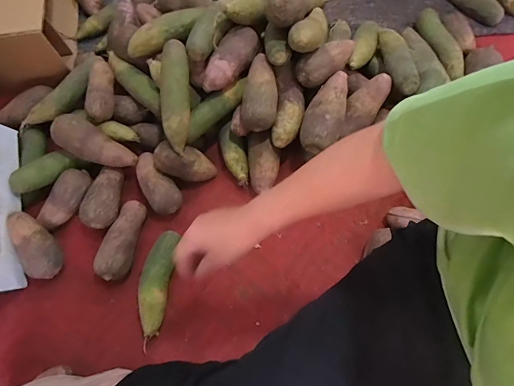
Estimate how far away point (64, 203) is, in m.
0.719
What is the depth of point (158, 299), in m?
0.665
